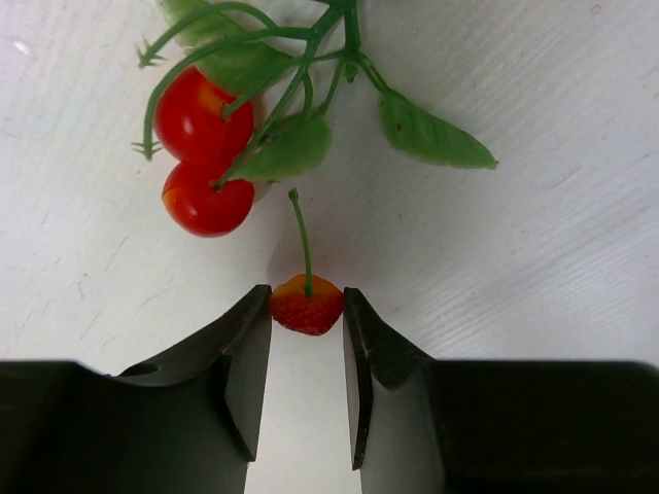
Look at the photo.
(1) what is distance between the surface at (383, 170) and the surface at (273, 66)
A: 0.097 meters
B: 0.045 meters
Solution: B: 0.045 meters
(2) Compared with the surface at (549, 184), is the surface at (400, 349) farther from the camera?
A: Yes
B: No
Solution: B: No
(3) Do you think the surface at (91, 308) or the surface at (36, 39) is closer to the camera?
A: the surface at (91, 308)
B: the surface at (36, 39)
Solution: B: the surface at (36, 39)
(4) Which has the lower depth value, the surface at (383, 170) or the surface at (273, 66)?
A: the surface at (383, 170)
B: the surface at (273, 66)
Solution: B: the surface at (273, 66)
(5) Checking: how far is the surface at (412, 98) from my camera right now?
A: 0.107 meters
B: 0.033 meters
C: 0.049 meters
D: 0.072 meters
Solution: A: 0.107 meters
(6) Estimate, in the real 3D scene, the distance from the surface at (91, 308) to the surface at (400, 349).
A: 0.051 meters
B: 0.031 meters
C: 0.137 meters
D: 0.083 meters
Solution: C: 0.137 meters
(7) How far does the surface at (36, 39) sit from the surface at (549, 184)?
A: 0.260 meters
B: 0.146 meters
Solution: B: 0.146 meters
